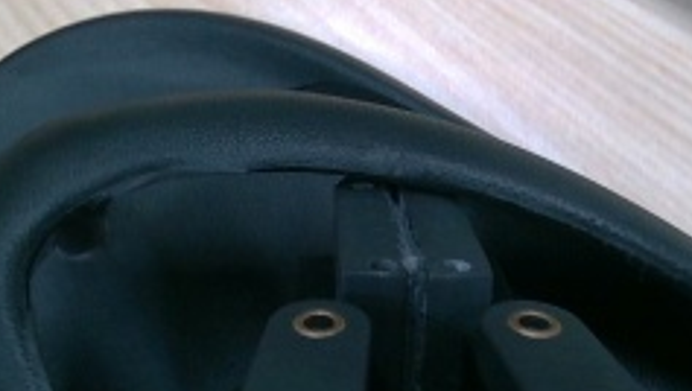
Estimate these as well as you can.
Q: Camera distance of the surface at (462,106), in centimetres?
A: 16.0 centimeters
Q: Depth of the surface at (661,299) from the viewer, in centimetres?
A: 9.9 centimeters
Q: The surface at (658,56) nearer to the lens than the surface at (313,360)?
A: No
Q: How long would a straight line from the surface at (313,360) to the surface at (658,56) be, in centimetres?
A: 12.9 centimeters
Q: Along the viewing direction, how far away is the surface at (421,351), in centimetres?
A: 7.9 centimeters
Q: Distance from camera to the surface at (678,62): does it exceed 10 centimeters?
A: Yes
Q: Give me the range from the camera to the surface at (570,351). Measure in centimetres.
A: 6.7 centimeters
Q: dist the surface at (661,299) to the surface at (462,106), in centimetres?
A: 7.5 centimeters
